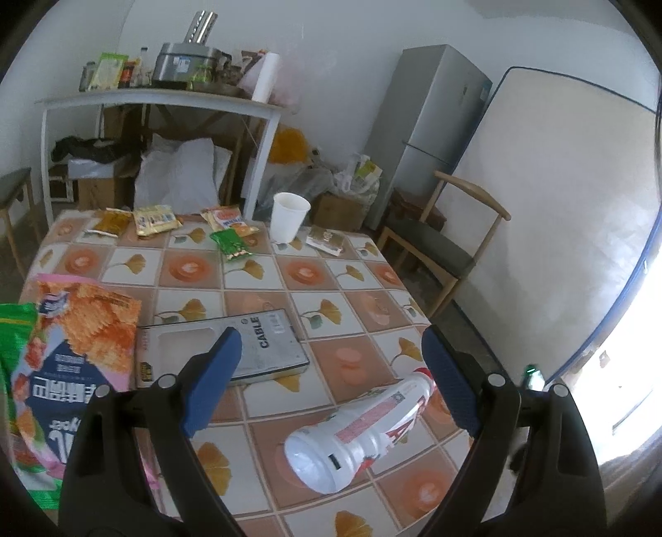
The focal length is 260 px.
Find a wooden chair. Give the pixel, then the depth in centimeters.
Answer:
(439, 244), 107.1 centimeters

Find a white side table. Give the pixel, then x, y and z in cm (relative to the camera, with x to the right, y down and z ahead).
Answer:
[157,99], at (-59.9, -55.9, 57.6)

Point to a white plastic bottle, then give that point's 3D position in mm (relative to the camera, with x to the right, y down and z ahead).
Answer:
(360, 430), at (22, 134, 171)

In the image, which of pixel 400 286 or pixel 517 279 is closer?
pixel 400 286

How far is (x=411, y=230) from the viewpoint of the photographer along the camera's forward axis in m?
1.08

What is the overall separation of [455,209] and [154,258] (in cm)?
176.8

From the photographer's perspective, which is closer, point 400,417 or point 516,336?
point 400,417

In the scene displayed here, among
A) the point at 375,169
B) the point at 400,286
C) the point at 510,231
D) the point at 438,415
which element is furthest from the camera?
the point at 375,169

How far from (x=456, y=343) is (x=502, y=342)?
295mm

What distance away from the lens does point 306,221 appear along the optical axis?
1.33 meters

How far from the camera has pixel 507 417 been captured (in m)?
0.05

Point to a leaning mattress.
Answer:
(559,215)

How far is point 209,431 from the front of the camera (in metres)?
0.17

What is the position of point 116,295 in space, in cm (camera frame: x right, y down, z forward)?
(-21.6, 3.3, 18.3)

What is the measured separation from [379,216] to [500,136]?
3.593ft

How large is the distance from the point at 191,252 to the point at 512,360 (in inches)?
58.90

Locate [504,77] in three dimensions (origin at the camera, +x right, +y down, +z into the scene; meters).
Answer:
(1.319, -1.428, 1.216)

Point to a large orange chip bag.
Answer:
[70,364]

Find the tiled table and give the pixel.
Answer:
[265,289]

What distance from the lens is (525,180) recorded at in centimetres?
113.5

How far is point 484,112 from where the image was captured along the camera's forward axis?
1442mm

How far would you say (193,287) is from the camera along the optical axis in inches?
12.56

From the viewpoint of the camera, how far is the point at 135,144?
0.92 metres
